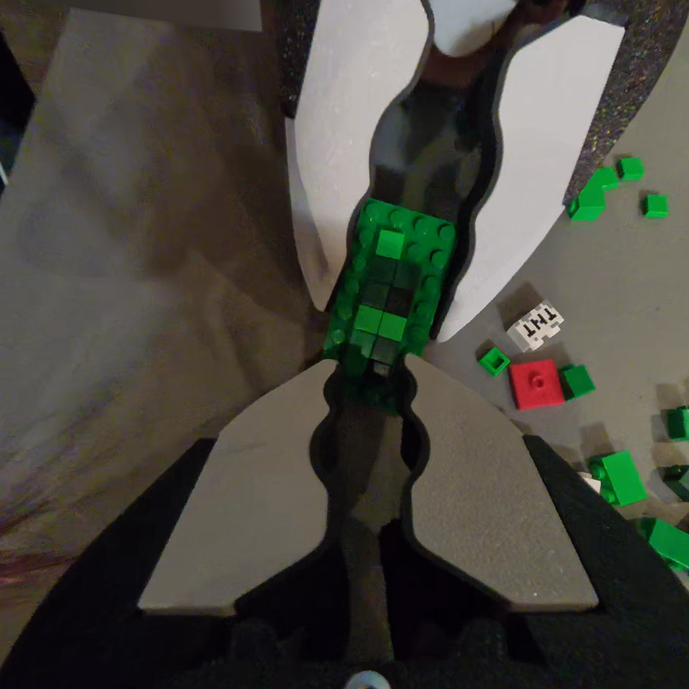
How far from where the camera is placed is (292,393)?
0.359 feet

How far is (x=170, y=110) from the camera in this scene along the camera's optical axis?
0.19m

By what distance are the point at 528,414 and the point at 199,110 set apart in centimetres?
17.4

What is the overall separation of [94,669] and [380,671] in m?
0.04

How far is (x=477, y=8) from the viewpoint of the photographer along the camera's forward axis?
5.28 inches

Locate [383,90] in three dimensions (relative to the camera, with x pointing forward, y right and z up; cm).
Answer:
(12.1, 1.0, 6.3)

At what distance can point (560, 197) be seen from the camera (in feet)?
0.42

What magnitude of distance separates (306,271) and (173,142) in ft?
0.29

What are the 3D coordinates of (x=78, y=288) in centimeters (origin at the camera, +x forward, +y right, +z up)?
(16.9, -9.5, 1.8)

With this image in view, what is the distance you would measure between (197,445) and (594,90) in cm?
13.1

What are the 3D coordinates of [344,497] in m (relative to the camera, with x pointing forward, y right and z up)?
(0.142, 0.000, -0.052)

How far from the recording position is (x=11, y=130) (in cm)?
33.7

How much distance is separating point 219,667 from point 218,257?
144mm

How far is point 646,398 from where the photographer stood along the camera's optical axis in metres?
0.15

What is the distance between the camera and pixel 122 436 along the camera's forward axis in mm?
151

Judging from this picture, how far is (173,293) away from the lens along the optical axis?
16.7cm

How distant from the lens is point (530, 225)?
13.1 cm
